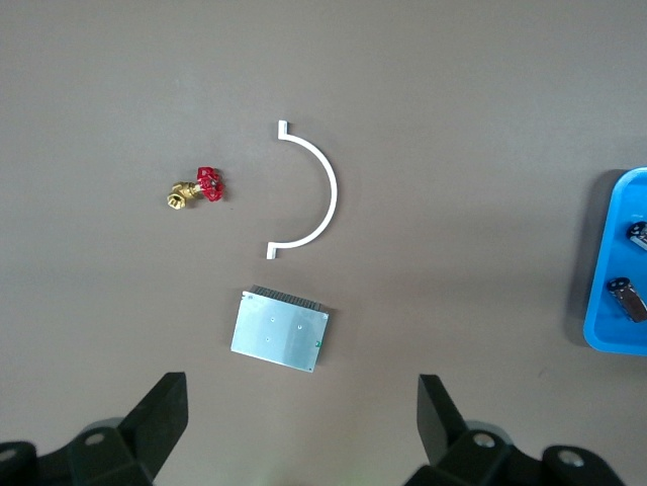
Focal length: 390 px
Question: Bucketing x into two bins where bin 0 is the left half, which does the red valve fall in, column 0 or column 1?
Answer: column 0

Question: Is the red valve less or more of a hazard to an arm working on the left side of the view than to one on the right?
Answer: more

